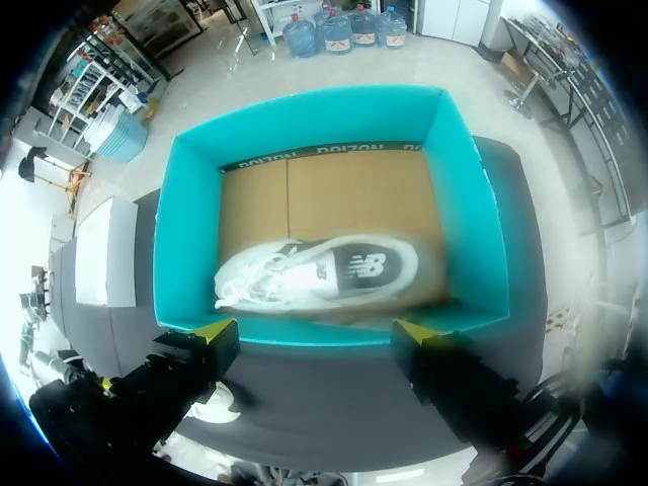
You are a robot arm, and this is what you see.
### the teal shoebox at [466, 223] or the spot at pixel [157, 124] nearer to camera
teal shoebox at [466, 223]

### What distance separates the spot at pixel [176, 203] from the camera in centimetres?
26.0

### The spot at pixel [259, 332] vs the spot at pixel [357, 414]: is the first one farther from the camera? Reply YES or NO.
NO.

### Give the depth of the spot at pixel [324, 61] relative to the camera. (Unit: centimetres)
137.0

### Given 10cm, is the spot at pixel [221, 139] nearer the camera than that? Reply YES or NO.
NO.

